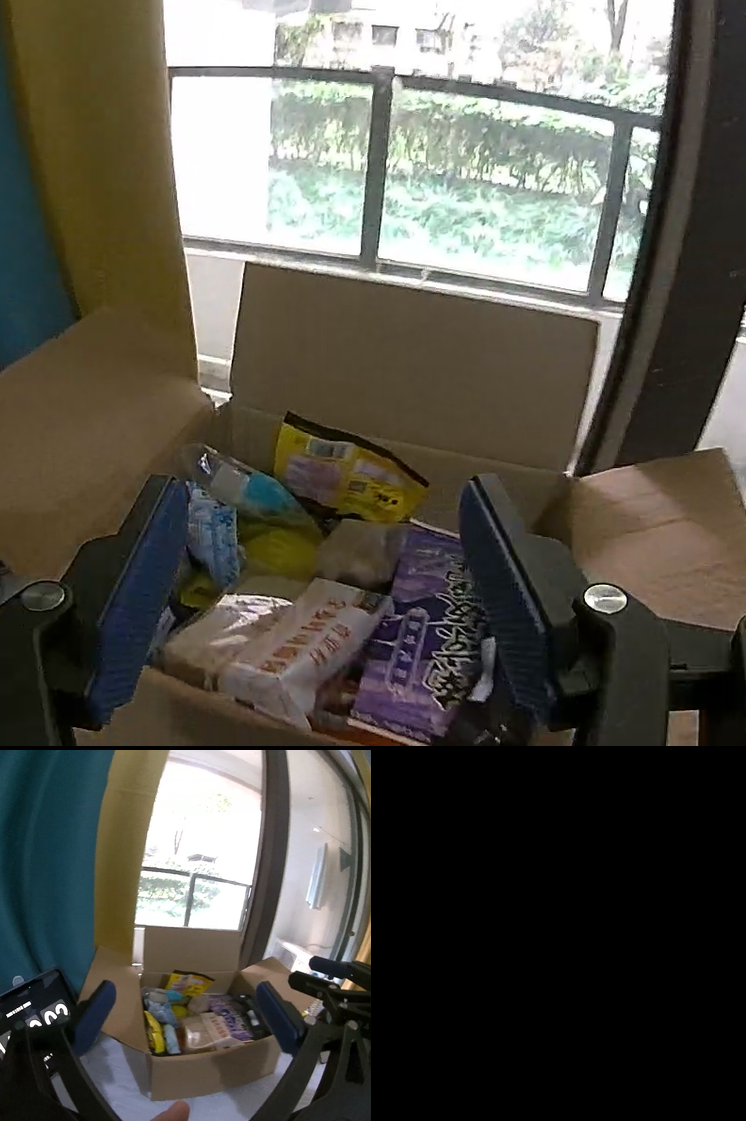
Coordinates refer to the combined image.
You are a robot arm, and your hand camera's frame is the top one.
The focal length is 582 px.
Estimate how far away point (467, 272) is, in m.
1.748
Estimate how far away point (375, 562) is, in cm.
36.0
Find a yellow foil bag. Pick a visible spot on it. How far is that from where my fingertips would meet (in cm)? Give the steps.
Where the fingertips would meet: at (327, 491), depth ≈ 12.9 cm
Yellow foil bag: at (344, 469), depth ≈ 39.1 cm
Forward = object depth - fingertip depth = 39.1 - 12.9 = 26.2 cm
Right of the fingertips ≈ 1.4 cm
Down from the fingertips ≈ 5.8 cm
Total distance = √(forward² + right² + down²) = √(26.2² + 1.4² + 5.8²) = 26.9 cm
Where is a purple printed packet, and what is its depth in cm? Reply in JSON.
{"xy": [432, 626], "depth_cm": 31.1}
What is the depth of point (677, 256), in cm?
30.6
